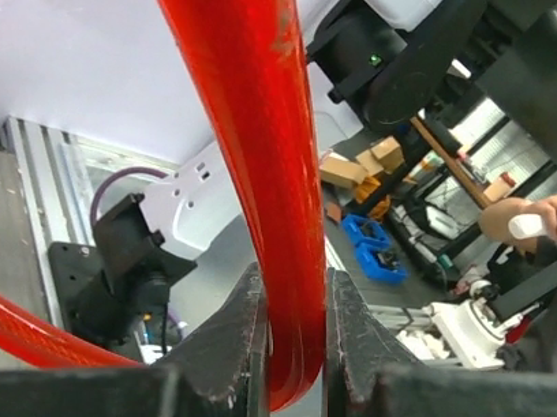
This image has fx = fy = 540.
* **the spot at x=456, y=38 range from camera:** 39 centimeters
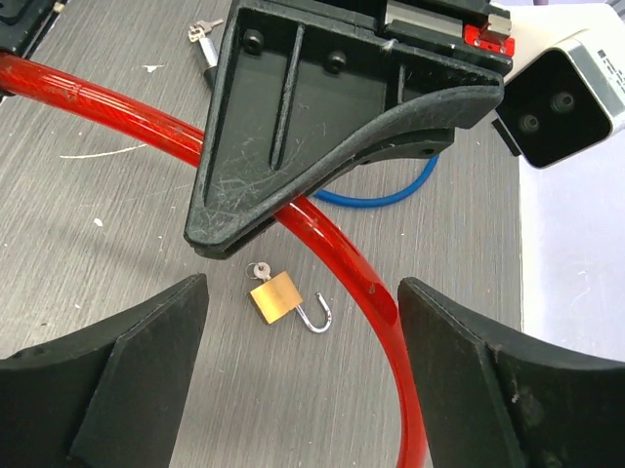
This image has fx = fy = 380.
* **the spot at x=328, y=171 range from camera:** 13 centimeters
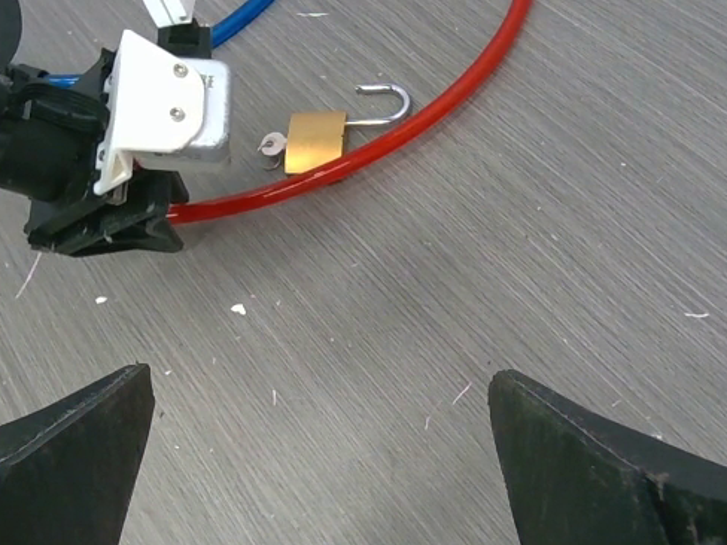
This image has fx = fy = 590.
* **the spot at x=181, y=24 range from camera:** 24 centimeters
